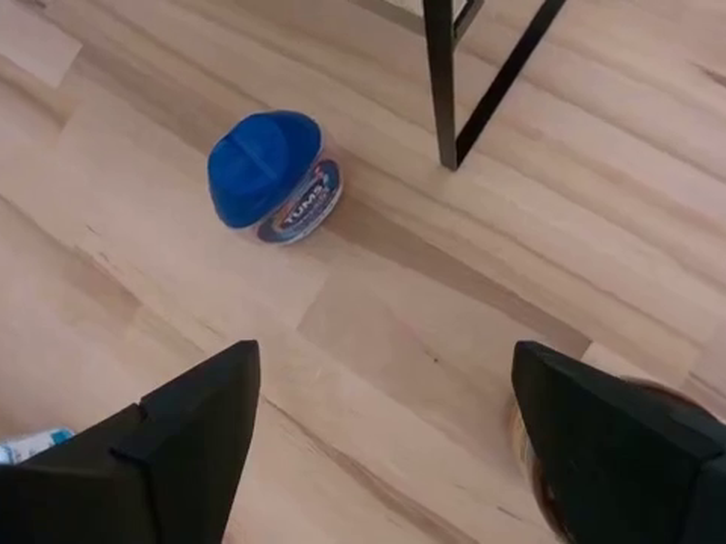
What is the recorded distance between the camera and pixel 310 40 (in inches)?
13.32

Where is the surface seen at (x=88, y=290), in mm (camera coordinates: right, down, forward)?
(-200, 14, 348)

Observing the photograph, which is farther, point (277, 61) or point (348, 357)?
point (277, 61)

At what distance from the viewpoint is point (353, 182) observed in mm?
321

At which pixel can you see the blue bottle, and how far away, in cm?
(268, 179), 23.9 cm

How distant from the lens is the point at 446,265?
0.997ft

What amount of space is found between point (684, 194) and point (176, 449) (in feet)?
1.020

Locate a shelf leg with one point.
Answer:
[443, 82]

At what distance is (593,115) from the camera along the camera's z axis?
29.9cm

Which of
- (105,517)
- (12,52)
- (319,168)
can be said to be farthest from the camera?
(12,52)

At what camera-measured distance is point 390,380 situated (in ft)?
0.990

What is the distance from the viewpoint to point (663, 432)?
66mm

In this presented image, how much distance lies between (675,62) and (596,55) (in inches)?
1.72

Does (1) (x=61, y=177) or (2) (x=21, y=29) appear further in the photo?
(2) (x=21, y=29)

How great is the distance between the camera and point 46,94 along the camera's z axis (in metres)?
0.375

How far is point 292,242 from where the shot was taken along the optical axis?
0.305 meters

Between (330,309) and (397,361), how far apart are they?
2.11 inches

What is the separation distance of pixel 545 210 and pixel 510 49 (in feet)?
0.349

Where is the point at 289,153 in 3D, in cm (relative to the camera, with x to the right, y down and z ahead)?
(-3.6, -5.8, 23.8)
